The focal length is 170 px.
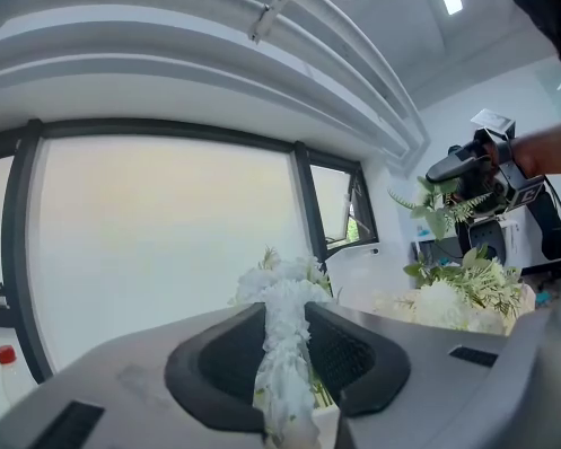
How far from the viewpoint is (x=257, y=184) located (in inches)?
40.16

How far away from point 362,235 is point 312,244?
2.810 feet

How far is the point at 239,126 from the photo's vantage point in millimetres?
882

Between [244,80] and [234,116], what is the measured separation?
0.630 feet

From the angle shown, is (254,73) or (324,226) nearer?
(254,73)

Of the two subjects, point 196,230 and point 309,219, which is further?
point 309,219

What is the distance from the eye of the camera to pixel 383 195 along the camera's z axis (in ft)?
4.915

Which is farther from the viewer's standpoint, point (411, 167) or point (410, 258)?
point (411, 167)

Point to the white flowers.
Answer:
(285, 316)

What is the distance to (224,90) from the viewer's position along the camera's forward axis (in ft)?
1.997

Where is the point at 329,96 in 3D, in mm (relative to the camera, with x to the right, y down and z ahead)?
(325, -858, 954)

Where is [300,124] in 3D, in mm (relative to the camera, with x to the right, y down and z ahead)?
(124, -612, 947)

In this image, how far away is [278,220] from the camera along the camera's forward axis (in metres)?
1.059

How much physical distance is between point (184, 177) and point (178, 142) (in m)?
0.207

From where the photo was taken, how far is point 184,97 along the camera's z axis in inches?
23.04

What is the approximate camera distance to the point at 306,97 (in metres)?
0.919

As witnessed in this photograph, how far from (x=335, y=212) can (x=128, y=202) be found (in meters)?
1.578

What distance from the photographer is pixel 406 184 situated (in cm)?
184.6
